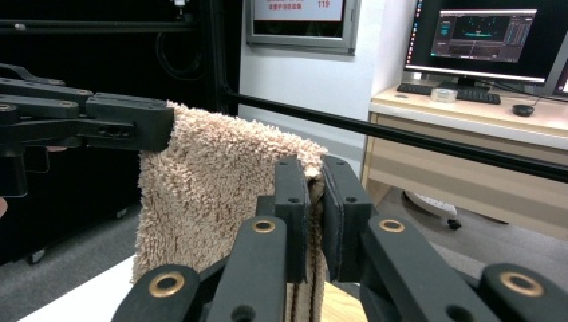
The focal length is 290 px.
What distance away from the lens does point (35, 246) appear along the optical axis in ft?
4.469

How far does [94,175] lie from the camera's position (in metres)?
1.482

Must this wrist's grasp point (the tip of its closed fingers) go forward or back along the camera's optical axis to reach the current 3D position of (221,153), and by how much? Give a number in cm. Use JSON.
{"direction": "forward", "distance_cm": 3.0}

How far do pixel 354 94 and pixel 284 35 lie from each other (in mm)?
461

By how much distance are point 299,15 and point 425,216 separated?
4.363 feet

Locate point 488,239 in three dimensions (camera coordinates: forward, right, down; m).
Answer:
(1.564, 1.109, 0.426)

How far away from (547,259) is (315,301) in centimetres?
192.5

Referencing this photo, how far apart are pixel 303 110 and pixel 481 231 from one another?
1.266 m

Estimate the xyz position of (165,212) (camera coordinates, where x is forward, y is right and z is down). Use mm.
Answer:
(163, -66, 29)

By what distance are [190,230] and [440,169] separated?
1344mm

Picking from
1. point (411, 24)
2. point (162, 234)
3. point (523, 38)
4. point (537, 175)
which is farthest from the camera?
point (411, 24)

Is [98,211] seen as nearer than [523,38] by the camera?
No

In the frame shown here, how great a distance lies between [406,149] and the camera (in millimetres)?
1340

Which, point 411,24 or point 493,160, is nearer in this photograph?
point 493,160

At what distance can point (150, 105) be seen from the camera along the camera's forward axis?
0.152m

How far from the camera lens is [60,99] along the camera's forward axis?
0.146 m

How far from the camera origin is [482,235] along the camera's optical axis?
1.593m

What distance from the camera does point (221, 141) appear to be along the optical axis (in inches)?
5.63

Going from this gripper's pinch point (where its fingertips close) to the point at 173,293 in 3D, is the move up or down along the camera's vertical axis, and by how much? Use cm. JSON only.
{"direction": "down", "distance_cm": 1.7}

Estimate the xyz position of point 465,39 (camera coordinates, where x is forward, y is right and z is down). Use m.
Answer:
(1.365, 0.860, -0.572)

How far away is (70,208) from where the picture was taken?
143.9cm

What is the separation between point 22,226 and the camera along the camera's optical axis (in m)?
1.293

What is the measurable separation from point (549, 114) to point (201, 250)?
57.20 inches

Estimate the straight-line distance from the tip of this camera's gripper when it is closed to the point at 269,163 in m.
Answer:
0.019

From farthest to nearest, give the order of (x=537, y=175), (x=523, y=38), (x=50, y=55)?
1. (x=523, y=38)
2. (x=50, y=55)
3. (x=537, y=175)

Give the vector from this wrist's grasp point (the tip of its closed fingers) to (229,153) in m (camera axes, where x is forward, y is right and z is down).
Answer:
(0.027, -0.035, -0.010)

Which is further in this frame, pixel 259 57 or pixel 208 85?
pixel 259 57
